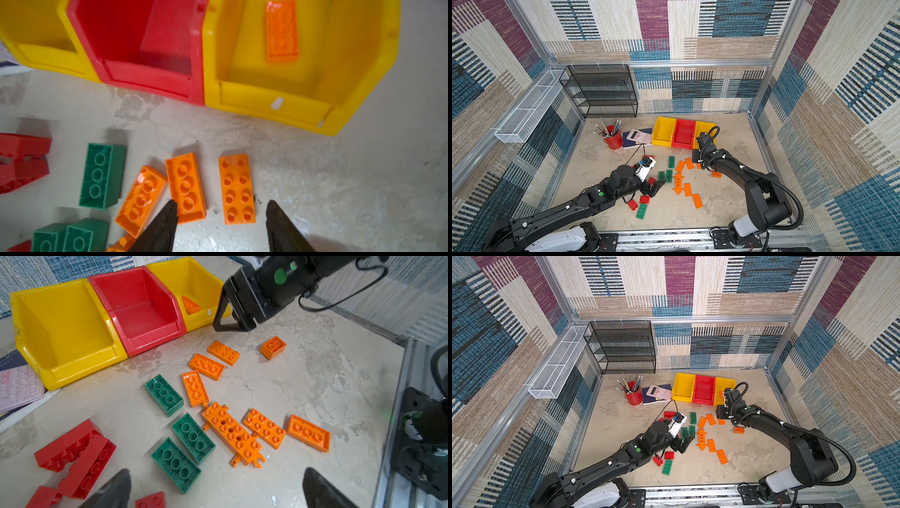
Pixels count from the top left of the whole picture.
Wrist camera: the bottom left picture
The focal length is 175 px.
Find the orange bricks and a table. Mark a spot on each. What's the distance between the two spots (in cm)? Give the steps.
Orange bricks: pixel (206, 365), depth ≈ 34.5 cm
Table: pixel (300, 376), depth ≈ 36.3 cm
Difference across the image ≈ 19.5 cm
Depth difference = 36.3 − 34.5 = 1.8 cm
Total distance = √(difference across the image² + depth difference²) = √(19.5² + 1.8²) = 19.6 cm
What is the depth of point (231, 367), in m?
0.360
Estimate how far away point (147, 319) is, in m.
0.408
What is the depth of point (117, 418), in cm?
27.6
